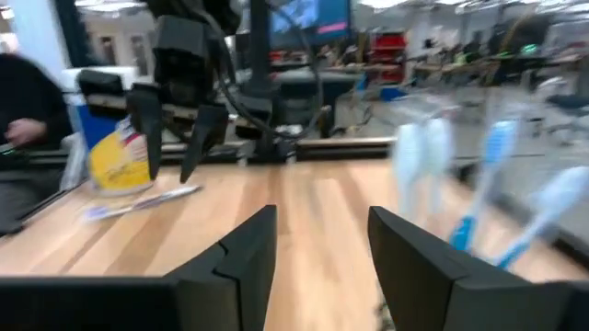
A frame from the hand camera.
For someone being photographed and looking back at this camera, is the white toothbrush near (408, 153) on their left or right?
left
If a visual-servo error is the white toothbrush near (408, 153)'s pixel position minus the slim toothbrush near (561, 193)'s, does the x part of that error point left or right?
left
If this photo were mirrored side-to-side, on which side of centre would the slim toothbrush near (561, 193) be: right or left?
left
